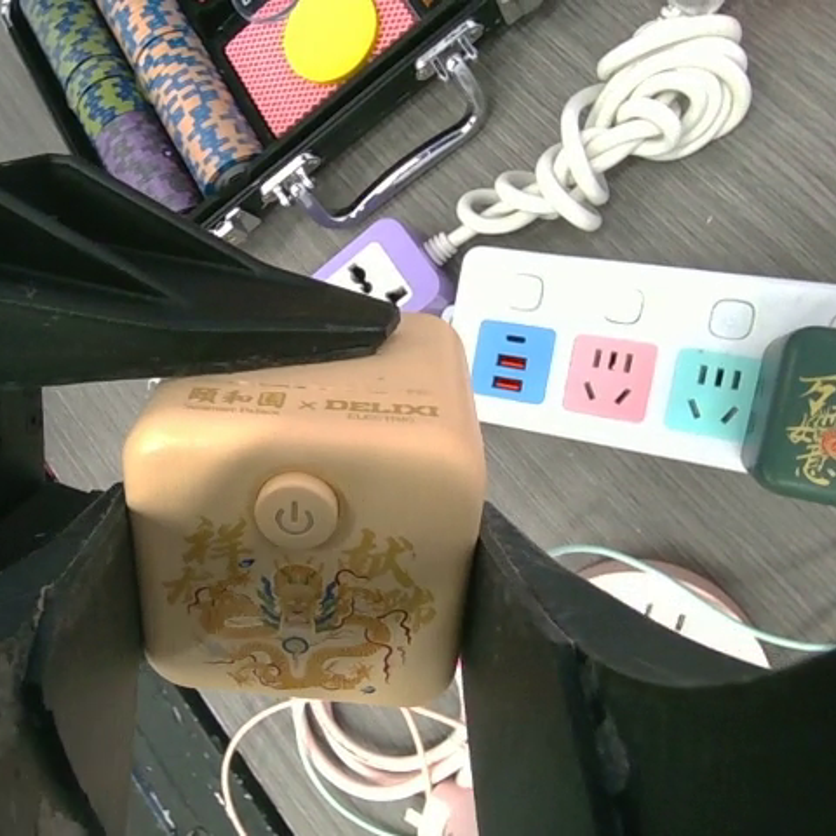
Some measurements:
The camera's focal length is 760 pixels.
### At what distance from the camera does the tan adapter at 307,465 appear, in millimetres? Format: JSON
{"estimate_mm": 110}

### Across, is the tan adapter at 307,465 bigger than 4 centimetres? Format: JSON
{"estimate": true}

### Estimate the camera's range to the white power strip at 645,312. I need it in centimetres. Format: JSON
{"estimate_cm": 31.6}

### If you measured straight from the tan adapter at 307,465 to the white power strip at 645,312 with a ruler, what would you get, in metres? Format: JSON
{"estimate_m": 0.252}

